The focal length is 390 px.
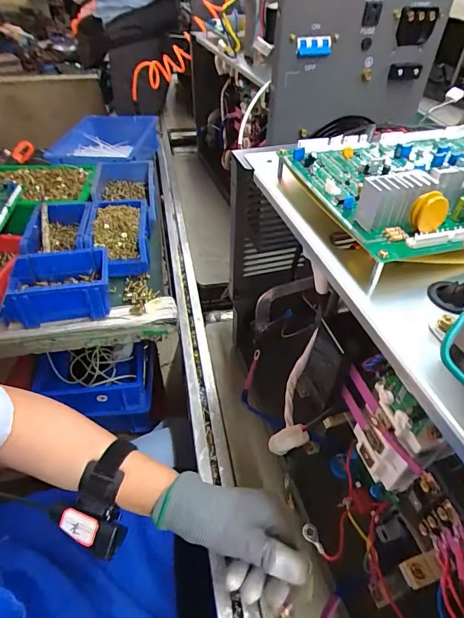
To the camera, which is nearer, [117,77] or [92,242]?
[92,242]

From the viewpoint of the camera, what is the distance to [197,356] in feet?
1.944

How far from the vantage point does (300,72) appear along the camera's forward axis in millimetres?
579

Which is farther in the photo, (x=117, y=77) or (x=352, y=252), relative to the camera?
(x=117, y=77)

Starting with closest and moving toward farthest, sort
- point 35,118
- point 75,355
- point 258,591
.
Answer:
point 258,591, point 75,355, point 35,118

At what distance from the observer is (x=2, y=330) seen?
57.1 centimetres

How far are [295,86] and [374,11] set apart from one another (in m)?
0.139

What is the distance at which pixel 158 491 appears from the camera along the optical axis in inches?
13.98

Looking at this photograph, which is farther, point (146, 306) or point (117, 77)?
point (117, 77)

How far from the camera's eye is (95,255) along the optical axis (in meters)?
0.619

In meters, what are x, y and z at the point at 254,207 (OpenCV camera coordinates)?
(0.028, -0.123, 0.468)

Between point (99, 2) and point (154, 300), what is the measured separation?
106.9 centimetres

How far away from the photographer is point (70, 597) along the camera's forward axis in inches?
17.65

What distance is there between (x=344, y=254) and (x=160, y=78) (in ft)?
3.531

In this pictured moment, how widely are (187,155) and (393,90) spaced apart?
0.665 m

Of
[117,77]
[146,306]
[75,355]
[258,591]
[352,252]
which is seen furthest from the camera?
[117,77]

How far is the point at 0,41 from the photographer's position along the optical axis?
1750 mm

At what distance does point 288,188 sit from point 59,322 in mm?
411

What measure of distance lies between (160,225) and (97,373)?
33.7 cm

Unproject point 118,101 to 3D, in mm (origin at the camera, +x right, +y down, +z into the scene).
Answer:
(-383, -701, 1302)

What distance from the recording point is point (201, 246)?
2.707ft

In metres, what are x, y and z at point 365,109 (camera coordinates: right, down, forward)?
(0.232, -0.348, 0.671)

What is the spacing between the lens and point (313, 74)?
1.938 feet
